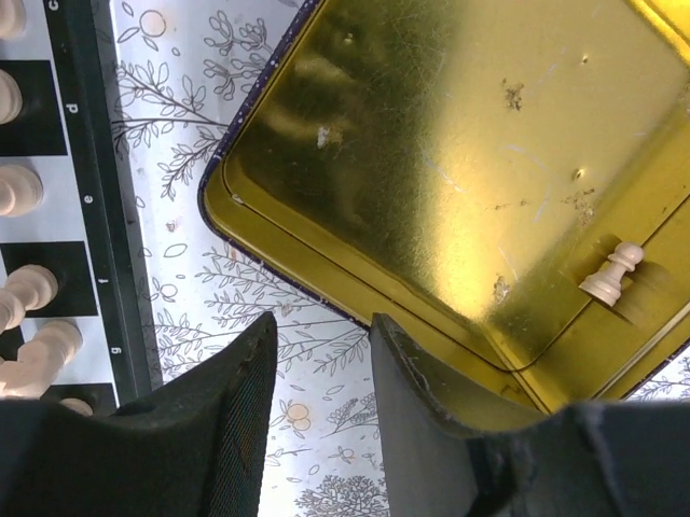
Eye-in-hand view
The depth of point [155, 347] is 21 cm.
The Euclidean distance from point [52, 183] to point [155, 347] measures 8 cm.
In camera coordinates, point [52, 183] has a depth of 16 cm.
